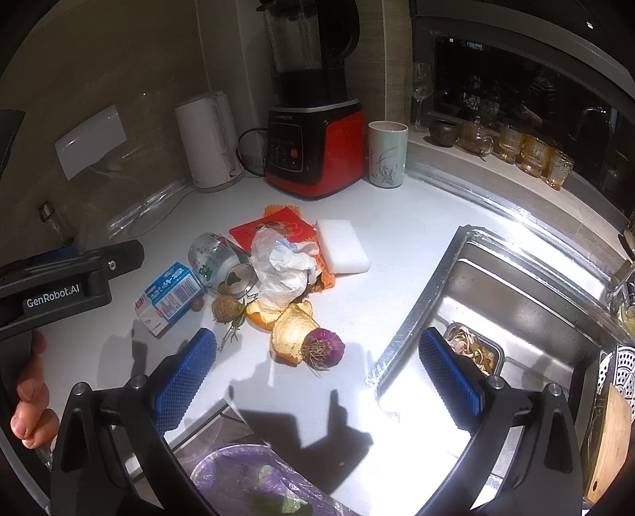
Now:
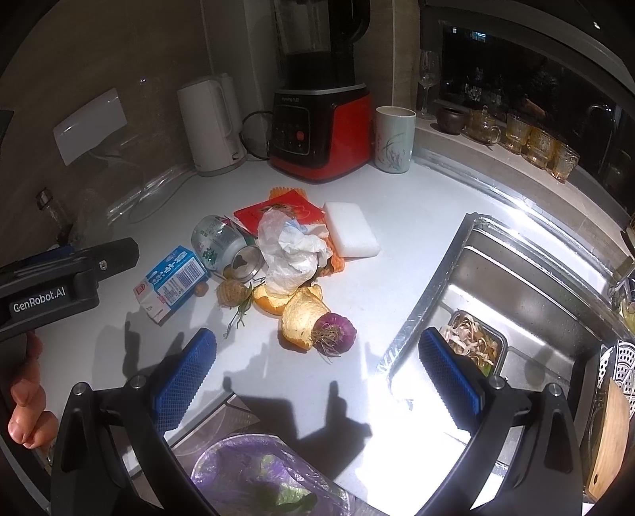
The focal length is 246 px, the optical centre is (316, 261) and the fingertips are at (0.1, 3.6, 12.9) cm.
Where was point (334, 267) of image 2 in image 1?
[324, 283]
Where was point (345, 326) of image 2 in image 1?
[333, 341]
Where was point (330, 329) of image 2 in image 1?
[318, 344]
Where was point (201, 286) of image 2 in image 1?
[197, 301]
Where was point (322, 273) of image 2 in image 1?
[313, 289]
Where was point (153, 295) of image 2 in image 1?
[151, 309]
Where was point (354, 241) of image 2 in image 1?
[344, 258]
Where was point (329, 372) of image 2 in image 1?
[319, 385]
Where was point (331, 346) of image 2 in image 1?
[320, 360]
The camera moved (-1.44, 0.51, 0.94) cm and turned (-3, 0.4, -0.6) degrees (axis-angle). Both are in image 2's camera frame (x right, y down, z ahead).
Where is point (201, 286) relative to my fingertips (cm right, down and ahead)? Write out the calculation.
Match in image 1: (197, 301)
Lens distortion: small
With the camera's turn undone = (197, 301) rotated by (3, -0.4, 0.6) degrees = (195, 287)
Shift in x = 195 − 201 = -6 px, too small to triangulate
Depth by eye ≈ 32.2 cm
Right of the camera ≈ -16.5 cm
Down from the camera ≈ 3.6 cm
From the fingertips = (right, down, depth) − fingertips = (-16.5, 3.6, 32.2) − (0.1, 3.6, 12.9) = (-16.6, 0.0, 19.3) cm
Between the fingers? no
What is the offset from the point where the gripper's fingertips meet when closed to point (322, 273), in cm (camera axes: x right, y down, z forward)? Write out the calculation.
Match in image 1: (313, 289)
Lens distortion: small
With the camera's turn undone = (313, 289) rotated by (3, -0.4, 0.6) degrees = (311, 276)
Shift in x = 311 − 322 = -11 px
Pixels from centre = 311 − 316 = -5 px
Depth = (focal length × move right − pixels from centre × move ahead) ÷ shift = (246 × (-1.44) − (-5) × 0.94) ÷ (-11) = (-354.24 − (-4.7)) ÷ (-11) = -349.54 ÷ (-11) = 31.8 cm
Right of the camera = (x − centre x) × depth ÷ focal length = (322 − 316) × 31.8 ÷ 246 = 0.8 cm
Down from the camera = (y − centre y) × depth ÷ focal length = (273 − 261) × 31.8 ÷ 246 = 1.6 cm
From the fingertips = (right, down, depth) − fingertips = (0.8, 1.6, 31.8) − (0.1, 3.6, 12.9) = (0.7, -2.0, 18.9) cm
Between the fingers? no
